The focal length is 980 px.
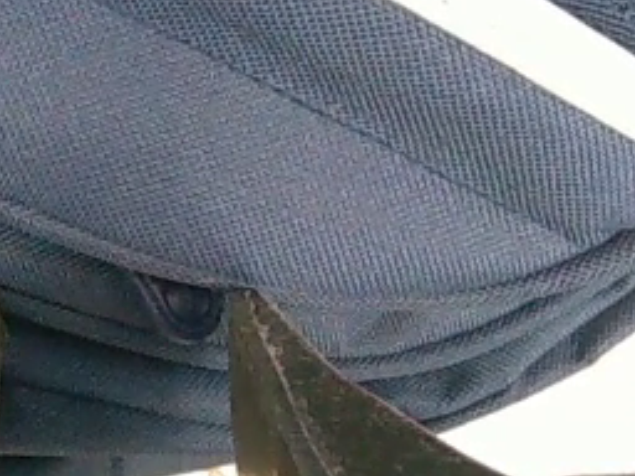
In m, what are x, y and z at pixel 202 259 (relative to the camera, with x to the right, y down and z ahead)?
(-0.017, 0.003, 0.138)

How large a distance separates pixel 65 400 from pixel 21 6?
7.2 cm

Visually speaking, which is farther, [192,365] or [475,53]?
[192,365]

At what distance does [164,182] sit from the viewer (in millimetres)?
131

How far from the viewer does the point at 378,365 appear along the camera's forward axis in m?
0.161

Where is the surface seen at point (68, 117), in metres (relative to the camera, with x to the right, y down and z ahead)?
(-0.032, -0.016, 0.122)

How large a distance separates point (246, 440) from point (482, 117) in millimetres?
50

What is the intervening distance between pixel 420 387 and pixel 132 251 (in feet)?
0.198

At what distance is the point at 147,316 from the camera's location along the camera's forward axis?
0.492 feet

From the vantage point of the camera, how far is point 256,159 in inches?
5.14

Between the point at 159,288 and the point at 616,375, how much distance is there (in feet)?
0.462

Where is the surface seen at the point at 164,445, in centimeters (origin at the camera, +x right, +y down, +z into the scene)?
(-2.7, 3.6, 16.8)

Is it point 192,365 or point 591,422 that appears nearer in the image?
point 192,365

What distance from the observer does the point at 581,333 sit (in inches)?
6.81

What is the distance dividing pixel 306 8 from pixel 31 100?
0.120ft

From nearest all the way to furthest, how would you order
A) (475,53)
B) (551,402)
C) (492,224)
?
1. (475,53)
2. (492,224)
3. (551,402)

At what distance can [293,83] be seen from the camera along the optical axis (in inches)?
4.91

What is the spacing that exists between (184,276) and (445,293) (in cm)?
3.7

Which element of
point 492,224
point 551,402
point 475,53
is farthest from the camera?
point 551,402

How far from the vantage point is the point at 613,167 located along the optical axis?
0.438ft

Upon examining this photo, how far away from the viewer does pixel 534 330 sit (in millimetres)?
166

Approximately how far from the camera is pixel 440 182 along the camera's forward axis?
136mm
